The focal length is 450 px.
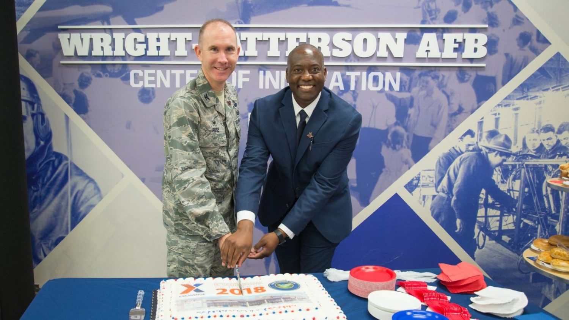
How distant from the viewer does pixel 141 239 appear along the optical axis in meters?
3.34

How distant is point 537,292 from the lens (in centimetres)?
334

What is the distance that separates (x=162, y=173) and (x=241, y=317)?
81.7 inches

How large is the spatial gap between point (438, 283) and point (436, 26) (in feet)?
6.43

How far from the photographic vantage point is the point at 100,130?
323 centimetres

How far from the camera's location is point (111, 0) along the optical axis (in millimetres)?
3117

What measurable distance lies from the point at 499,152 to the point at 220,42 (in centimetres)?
219

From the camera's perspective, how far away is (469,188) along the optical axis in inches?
128

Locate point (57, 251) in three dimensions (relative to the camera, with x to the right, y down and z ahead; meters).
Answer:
(-1.68, 0.68, 3.36)

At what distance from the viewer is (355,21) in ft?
10.2

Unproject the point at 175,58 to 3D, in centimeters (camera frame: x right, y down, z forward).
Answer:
(-76, -71, 316)

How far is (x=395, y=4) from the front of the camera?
3086 millimetres

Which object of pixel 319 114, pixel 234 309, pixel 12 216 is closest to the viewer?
pixel 234 309

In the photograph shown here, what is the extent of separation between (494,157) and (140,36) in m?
2.62

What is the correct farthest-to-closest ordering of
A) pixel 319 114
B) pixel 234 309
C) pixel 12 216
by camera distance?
pixel 12 216
pixel 319 114
pixel 234 309

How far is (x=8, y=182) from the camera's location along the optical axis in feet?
9.18

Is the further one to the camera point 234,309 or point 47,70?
point 47,70

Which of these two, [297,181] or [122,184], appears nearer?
[297,181]

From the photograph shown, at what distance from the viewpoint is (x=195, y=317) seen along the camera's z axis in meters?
1.35

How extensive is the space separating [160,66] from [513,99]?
2.47m

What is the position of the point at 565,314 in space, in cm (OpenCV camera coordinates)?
(205, 113, 332)

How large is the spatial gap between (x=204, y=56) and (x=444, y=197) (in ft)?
6.76

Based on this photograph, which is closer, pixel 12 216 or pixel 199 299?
pixel 199 299
